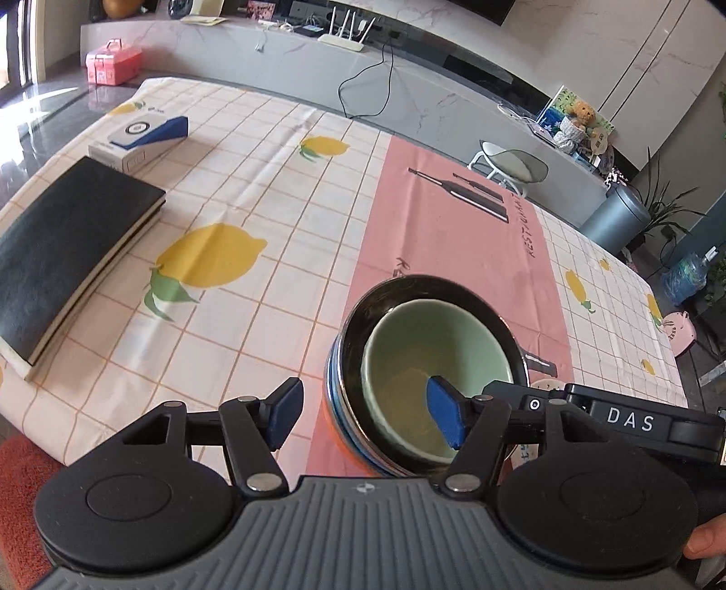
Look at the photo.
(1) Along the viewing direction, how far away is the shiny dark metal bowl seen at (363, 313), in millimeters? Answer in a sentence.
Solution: Looking through the camera, the shiny dark metal bowl seen at (363, 313) is about 183 mm away.
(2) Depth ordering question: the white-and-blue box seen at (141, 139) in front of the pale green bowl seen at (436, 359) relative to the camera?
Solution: no
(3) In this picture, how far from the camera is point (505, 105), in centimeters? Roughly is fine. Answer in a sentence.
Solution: Point (505, 105) is at a depth of 141 cm.
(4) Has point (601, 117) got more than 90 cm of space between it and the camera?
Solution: yes
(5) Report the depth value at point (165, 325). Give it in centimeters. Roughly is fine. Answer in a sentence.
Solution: In this image, the depth of point (165, 325) is roughly 23 cm.
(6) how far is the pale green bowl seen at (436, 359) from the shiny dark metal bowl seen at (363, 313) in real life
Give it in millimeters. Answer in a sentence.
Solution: A straight line from the shiny dark metal bowl seen at (363, 313) to the pale green bowl seen at (436, 359) would be 61 mm long.
